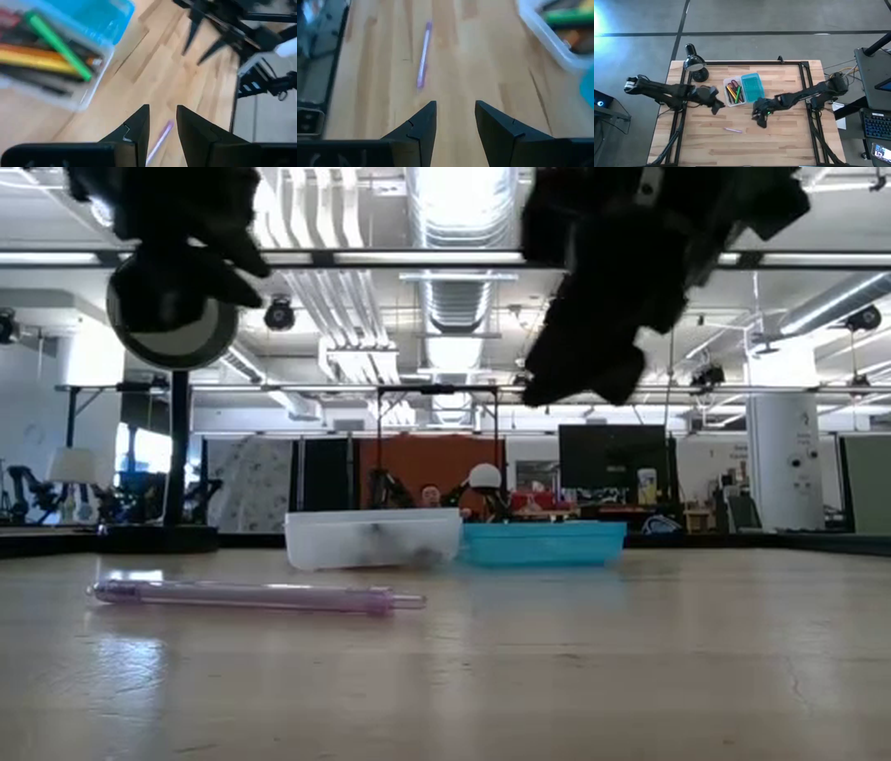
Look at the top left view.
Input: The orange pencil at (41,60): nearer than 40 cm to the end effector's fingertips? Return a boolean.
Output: True
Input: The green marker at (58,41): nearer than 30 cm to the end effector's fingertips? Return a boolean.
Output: True
